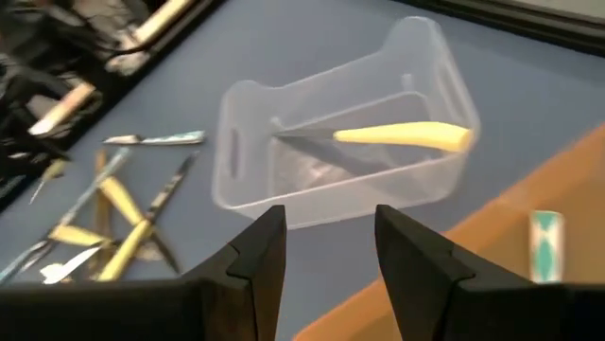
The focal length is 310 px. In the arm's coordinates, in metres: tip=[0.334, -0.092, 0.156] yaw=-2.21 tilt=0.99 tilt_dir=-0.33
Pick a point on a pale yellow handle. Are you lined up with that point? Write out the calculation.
Pale yellow handle: at (446, 136)
Where the gripper would land if it went straight down: (404, 294)
Gap right in the image ≈ 0.051 m
Gap up in the image ≈ 0.074 m
Image right, in the arm's axes = (cos(yaw), sin(yaw)) = (cos(-2.21), sin(-2.21)) = (-0.597, -0.803)
Image up, in the arm's axes = (-sin(yaw), cos(yaw)) = (0.803, -0.597)
Move = gap right * image right + gap up * image up = 0.051 * (-0.597, -0.803) + 0.074 * (0.803, -0.597) = (0.029, -0.085) m
New position = tip + move = (0.334, -0.092) + (0.029, -0.085) = (0.363, -0.177) m
Length of the move = sqrt(0.029^2 + (-0.085)^2) = 0.090 m
Lined up (within 0.02 m)? 0.090 >= 0.02, so no
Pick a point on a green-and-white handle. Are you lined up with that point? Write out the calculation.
Green-and-white handle: at (546, 232)
Where the gripper would land if it went straight down: (404, 294)
Gap right in the image ≈ 0.100 m
Gap up in the image ≈ 0.030 m
Image right, in the arm's axes = (cos(yaw), sin(yaw)) = (cos(-2.21), sin(-2.21)) = (-0.597, -0.803)
Image up, in the arm's axes = (-sin(yaw), cos(yaw)) = (0.803, -0.597)
Move = gap right * image right + gap up * image up = 0.100 * (-0.597, -0.803) + 0.030 * (0.803, -0.597) = (-0.036, -0.098) m
New position = tip + move = (0.334, -0.092) + (-0.036, -0.098) = (0.298, -0.190) m
Length of the move = sqrt((-0.036)^2 + (-0.098)^2) = 0.104 m
Lined up (within 0.02 m)? 0.104 >= 0.02, so no
